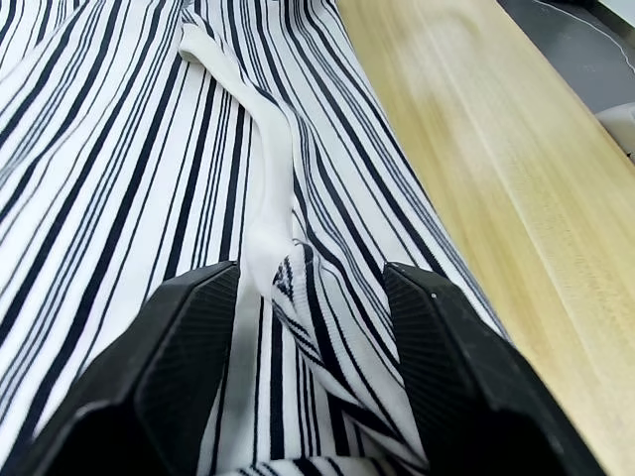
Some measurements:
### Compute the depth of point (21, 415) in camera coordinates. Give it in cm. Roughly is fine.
7

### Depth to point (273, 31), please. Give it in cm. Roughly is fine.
20

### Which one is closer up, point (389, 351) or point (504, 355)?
point (504, 355)

